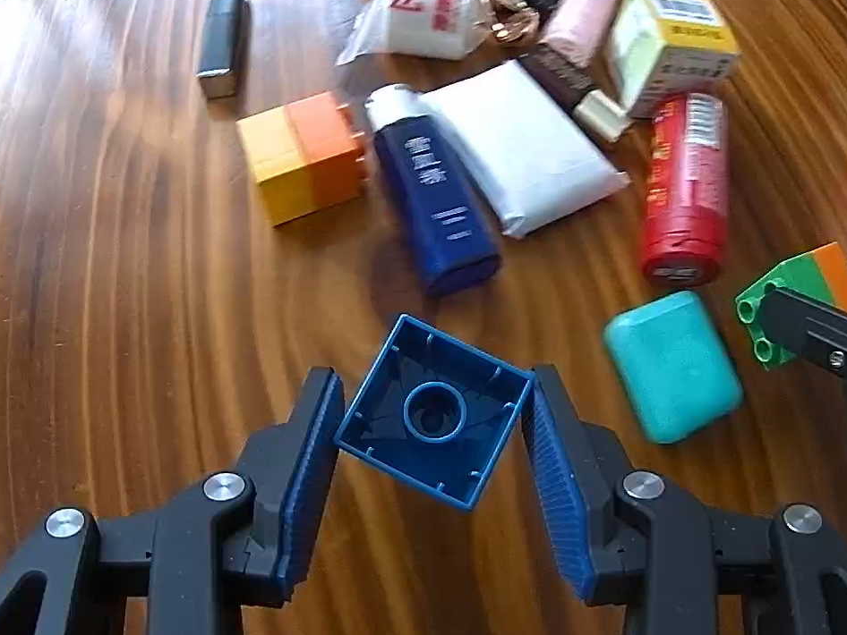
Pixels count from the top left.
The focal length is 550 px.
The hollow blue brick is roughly 3 centimetres across.
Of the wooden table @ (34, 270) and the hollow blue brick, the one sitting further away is the wooden table.
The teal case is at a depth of 18 centimetres.
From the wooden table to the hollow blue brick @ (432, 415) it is 19 centimetres.
